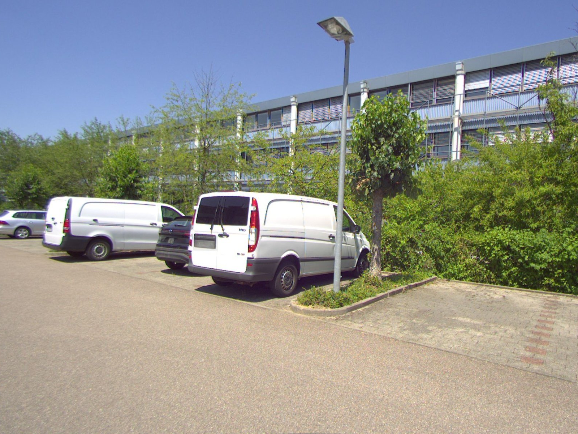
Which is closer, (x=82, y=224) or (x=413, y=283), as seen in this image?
(x=413, y=283)

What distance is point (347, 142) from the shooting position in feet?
22.4

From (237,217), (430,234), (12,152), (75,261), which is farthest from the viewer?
(12,152)

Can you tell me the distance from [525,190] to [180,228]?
8383 mm

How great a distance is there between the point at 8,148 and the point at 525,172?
1525 inches

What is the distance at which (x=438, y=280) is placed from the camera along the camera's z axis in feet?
27.3

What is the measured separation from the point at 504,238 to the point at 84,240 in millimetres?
11637

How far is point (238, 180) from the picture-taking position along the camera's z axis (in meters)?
31.0

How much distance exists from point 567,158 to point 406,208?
4483 millimetres

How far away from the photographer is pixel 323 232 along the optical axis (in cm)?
766

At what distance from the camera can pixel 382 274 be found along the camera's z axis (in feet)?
26.4

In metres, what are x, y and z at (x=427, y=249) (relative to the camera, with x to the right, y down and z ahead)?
(3.84, 0.86, 9.60)

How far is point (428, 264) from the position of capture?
364 inches

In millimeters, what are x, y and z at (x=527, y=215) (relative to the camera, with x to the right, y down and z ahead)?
(5864, -35, 8395)

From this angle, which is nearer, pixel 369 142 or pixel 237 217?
pixel 237 217

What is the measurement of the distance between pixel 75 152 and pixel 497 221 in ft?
99.7

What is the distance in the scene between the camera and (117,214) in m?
11.8

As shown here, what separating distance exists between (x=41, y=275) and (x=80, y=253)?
4.24 m

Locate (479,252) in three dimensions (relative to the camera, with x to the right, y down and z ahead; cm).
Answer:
(476, 85, 863)

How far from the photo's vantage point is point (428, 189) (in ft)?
36.3

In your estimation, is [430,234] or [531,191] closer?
[531,191]

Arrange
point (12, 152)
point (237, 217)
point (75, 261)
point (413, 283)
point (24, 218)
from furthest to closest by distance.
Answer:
point (12, 152) > point (24, 218) > point (75, 261) > point (413, 283) > point (237, 217)

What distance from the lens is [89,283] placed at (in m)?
7.35
